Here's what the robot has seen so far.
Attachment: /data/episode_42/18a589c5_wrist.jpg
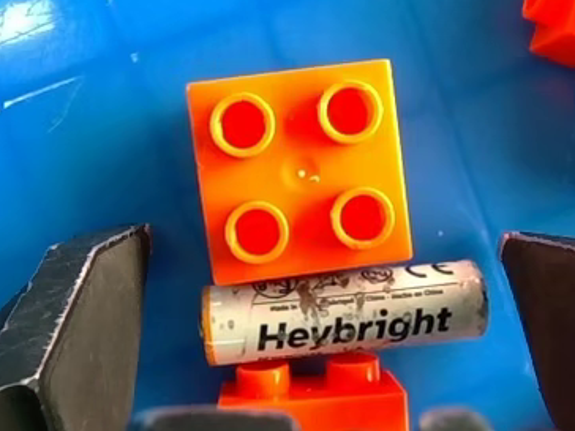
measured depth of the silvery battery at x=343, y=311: 10.1 cm
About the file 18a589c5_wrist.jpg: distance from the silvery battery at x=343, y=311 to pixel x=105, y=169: 4.9 cm
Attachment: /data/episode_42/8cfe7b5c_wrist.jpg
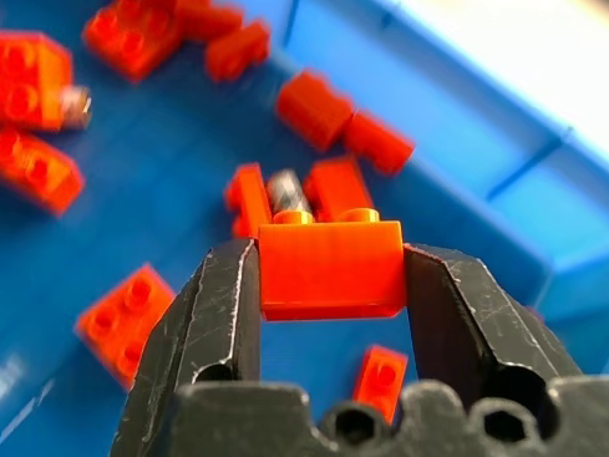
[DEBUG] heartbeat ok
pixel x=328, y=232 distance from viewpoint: 10.9 cm
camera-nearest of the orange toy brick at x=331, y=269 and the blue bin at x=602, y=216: The orange toy brick
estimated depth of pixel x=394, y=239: 10.9 cm
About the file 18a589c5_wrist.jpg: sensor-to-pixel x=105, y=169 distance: 11.2 cm
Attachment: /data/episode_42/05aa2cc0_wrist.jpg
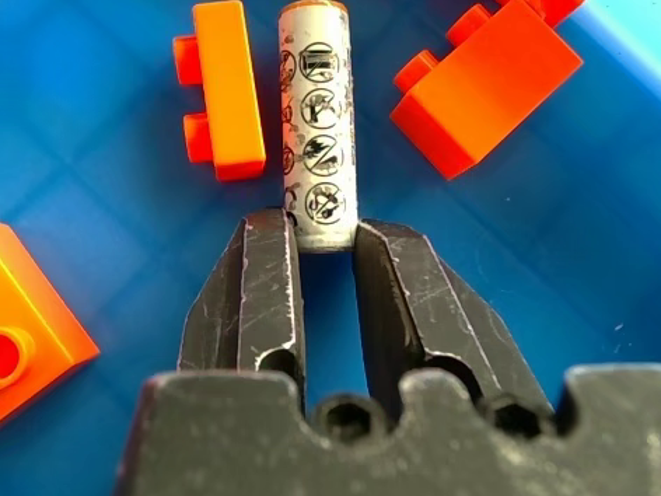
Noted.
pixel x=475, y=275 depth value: 12.1 cm
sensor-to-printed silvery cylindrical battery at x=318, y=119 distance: 10.3 cm
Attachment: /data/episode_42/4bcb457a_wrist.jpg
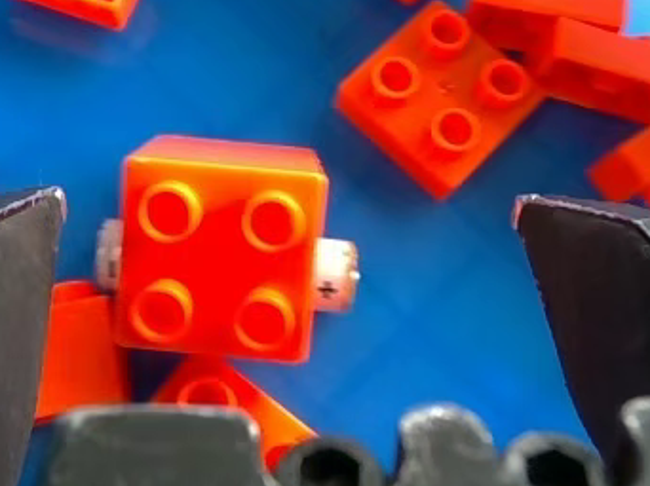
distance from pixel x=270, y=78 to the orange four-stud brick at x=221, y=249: 5.4 cm
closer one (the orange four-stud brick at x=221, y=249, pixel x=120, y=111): The orange four-stud brick at x=221, y=249
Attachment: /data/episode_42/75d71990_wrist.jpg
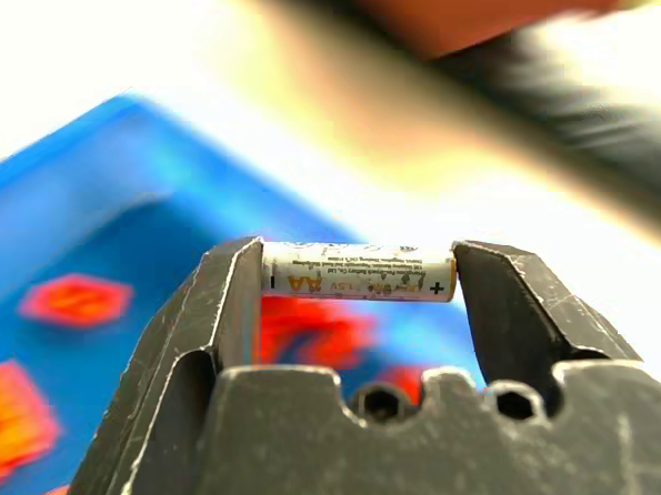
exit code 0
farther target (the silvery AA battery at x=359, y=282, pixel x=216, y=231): Pixel x=216, y=231
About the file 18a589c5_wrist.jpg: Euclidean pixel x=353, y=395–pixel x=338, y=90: 4.9 cm
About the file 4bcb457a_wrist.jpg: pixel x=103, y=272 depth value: 13.4 cm
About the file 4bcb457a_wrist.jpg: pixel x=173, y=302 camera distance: 12.0 cm
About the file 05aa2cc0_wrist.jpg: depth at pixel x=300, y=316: 7.5 cm
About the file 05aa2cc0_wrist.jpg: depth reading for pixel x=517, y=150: 12.6 cm
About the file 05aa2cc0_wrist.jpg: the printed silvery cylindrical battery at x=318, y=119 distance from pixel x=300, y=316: 4.3 cm
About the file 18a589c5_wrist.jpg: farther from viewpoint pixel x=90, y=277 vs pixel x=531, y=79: Pixel x=531, y=79
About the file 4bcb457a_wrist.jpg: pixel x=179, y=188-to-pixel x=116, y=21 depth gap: 3.5 cm
